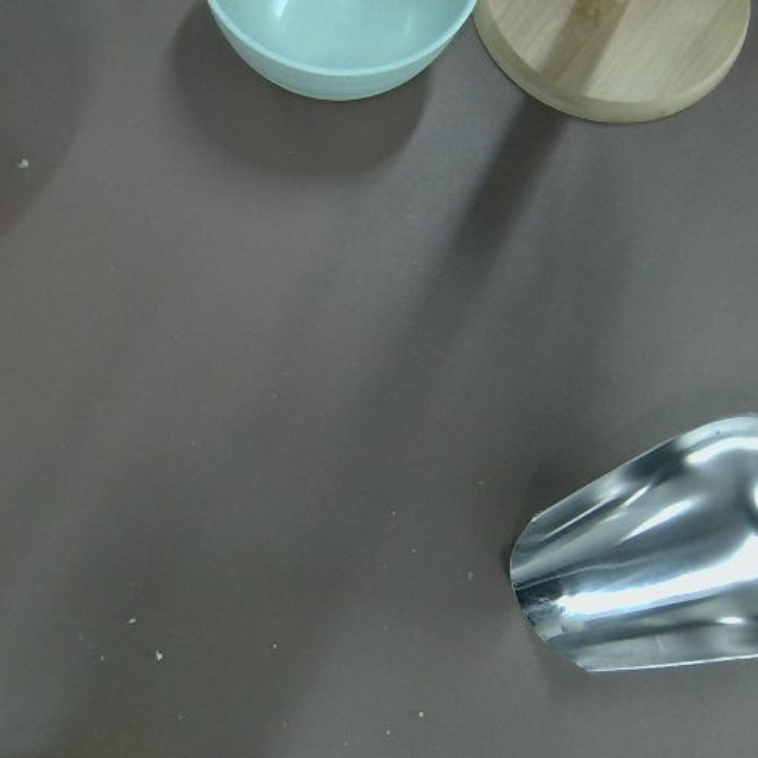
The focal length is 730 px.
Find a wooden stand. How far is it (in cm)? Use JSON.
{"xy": [619, 62], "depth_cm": 37.9}
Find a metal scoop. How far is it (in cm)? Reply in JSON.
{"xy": [676, 561], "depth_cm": 32.0}
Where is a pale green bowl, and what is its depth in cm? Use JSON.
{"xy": [322, 48], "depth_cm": 38.0}
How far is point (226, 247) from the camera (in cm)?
36.3
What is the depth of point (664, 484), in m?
0.323
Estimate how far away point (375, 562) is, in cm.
33.5
